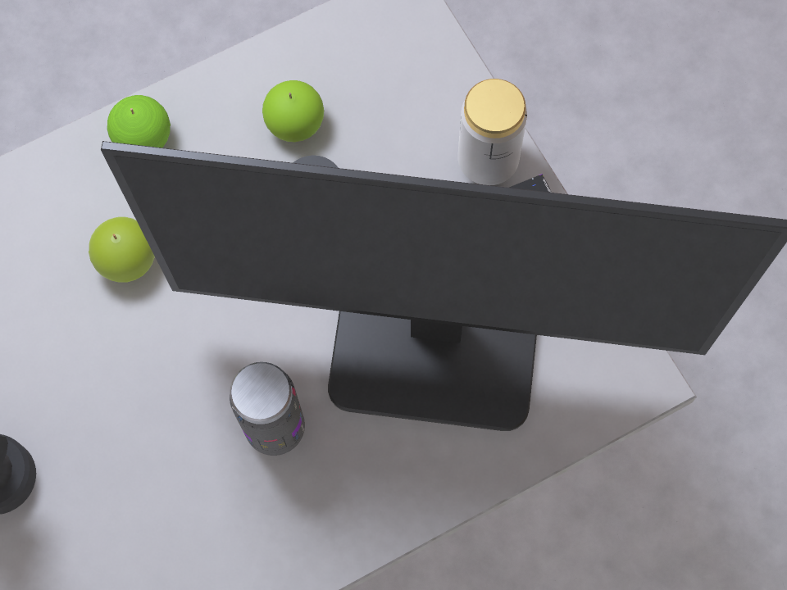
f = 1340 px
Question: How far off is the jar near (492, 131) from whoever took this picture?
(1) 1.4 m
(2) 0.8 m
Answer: (1)

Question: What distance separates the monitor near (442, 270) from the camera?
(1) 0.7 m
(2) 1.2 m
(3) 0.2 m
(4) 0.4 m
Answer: (2)

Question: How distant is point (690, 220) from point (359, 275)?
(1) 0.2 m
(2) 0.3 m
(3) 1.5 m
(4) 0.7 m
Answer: (2)

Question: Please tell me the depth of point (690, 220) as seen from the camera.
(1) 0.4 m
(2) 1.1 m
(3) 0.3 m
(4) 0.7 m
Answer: (2)

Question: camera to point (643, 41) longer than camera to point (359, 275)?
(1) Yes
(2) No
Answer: (1)

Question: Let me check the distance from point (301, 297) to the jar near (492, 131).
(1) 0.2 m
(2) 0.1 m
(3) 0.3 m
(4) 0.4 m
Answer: (3)

